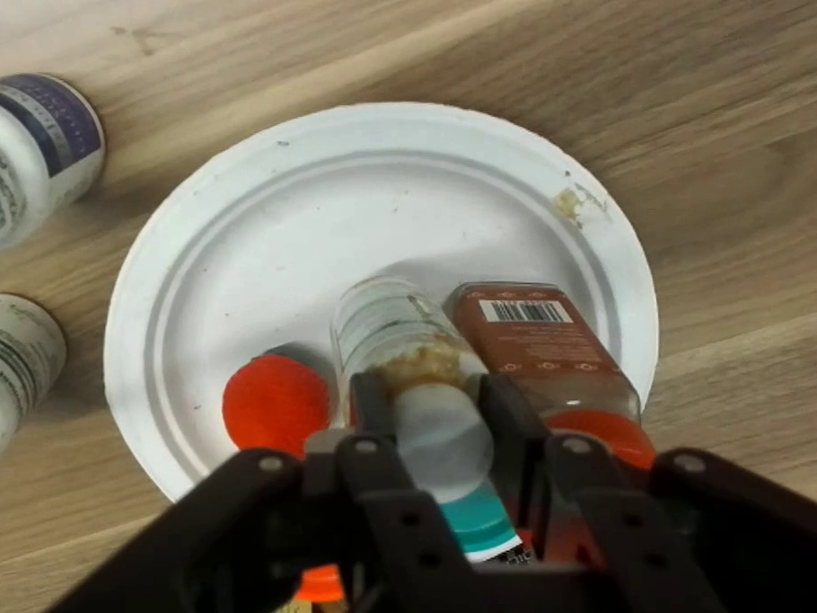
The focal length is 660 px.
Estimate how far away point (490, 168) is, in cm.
22.4
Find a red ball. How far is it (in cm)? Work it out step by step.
Position in the image: (273, 404)
Edge pixels: (223, 398), (329, 410)
Span in pixels = sqrt((329 - 223)^2 + (410 - 398)^2) = 107 px
Physical span ≈ 4.2 cm
Depth = focal length * physical span / span in pixels = 660 * 4.2 / 107 = 25.9 cm
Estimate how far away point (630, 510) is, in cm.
9.9
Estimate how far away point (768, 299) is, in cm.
26.5
